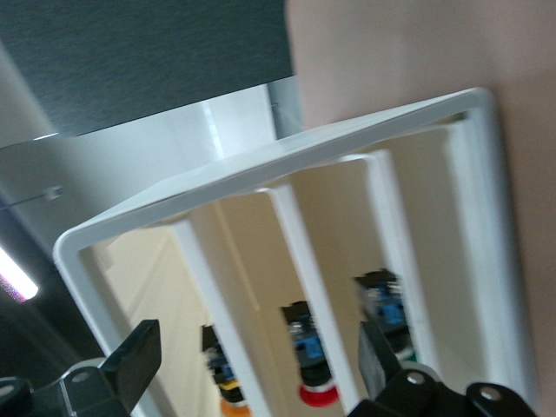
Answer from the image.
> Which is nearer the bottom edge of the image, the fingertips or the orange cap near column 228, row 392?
The orange cap near column 228, row 392 is closer to the bottom edge than the fingertips.
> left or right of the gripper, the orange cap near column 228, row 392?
Should be left.
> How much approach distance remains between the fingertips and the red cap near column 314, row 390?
The red cap near column 314, row 390: 94 millimeters.
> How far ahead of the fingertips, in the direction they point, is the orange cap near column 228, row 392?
104 millimeters along the approach axis.
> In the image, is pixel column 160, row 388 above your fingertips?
Nope.
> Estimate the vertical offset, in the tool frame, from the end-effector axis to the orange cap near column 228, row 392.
You'd move 96 millimeters down.
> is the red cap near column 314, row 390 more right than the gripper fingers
yep
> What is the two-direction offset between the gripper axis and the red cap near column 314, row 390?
Go 37 millimeters right and 88 millimeters down.
